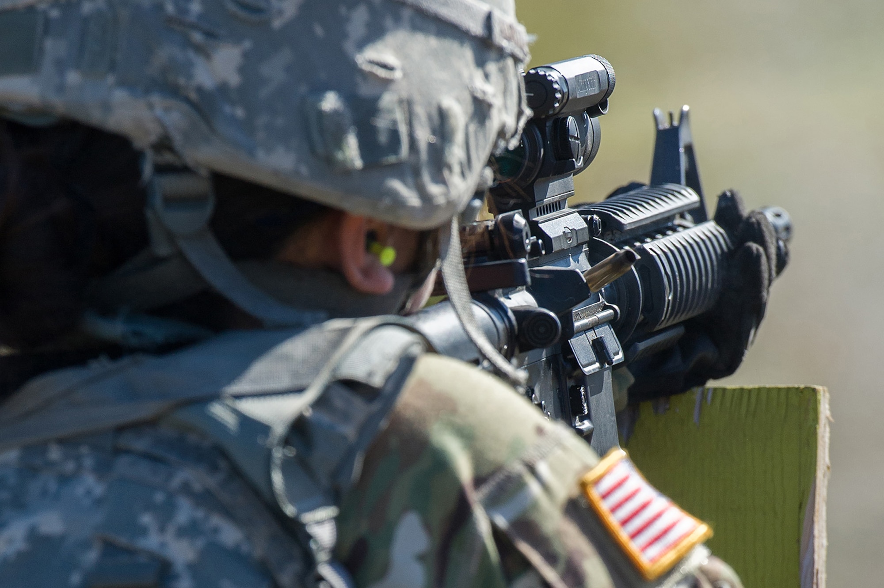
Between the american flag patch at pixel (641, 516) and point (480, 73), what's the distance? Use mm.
193 millimetres
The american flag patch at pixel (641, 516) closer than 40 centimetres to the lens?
No
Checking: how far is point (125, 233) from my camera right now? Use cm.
58.8 centimetres
